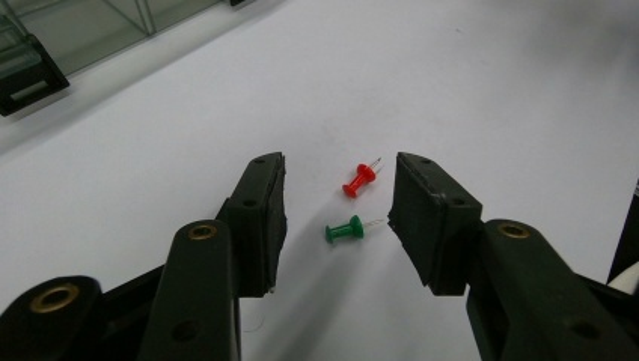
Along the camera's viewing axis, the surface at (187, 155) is 136 mm out.
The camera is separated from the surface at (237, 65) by 165 mm.
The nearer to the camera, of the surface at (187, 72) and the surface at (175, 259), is the surface at (175, 259).
